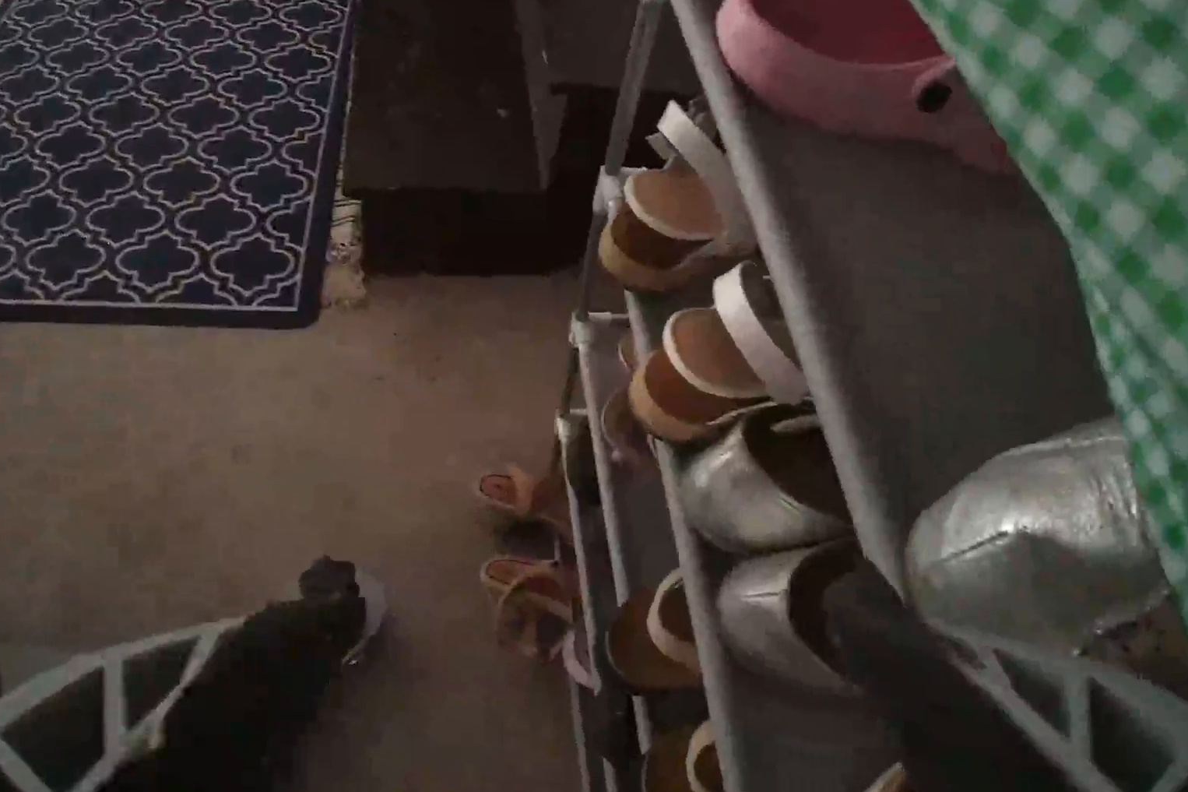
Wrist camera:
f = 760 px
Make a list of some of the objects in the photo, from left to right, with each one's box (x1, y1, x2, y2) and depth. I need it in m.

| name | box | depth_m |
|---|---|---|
| beige wedge sandal | [629, 262, 809, 444] | 0.391 |
| silver shoe | [682, 404, 852, 555] | 0.367 |
| silver shoe | [717, 541, 863, 701] | 0.352 |
| silver shoe | [905, 420, 1169, 652] | 0.178 |

